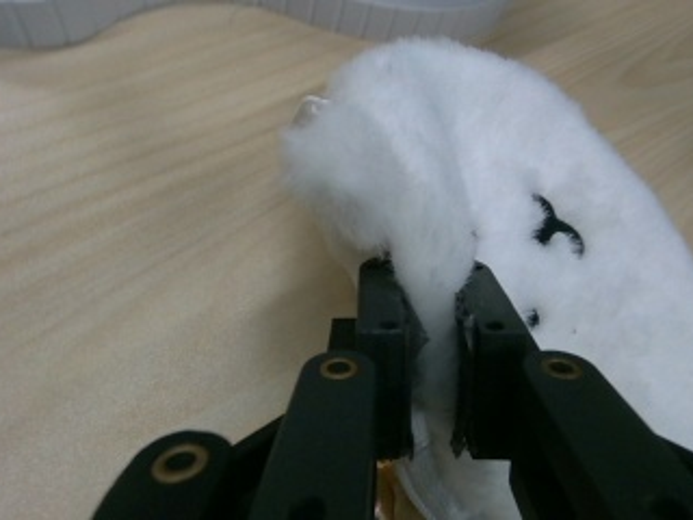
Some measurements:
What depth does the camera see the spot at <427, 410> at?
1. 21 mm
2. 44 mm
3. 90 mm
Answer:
3
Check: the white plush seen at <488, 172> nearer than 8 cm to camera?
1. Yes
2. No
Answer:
2
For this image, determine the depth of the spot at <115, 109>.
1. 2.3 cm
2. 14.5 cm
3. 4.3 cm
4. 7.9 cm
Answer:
2
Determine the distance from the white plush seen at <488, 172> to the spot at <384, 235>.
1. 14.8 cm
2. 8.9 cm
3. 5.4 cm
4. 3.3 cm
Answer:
3
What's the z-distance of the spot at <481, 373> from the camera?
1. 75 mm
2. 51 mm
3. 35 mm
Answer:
1
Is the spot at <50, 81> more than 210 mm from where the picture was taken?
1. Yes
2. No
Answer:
2
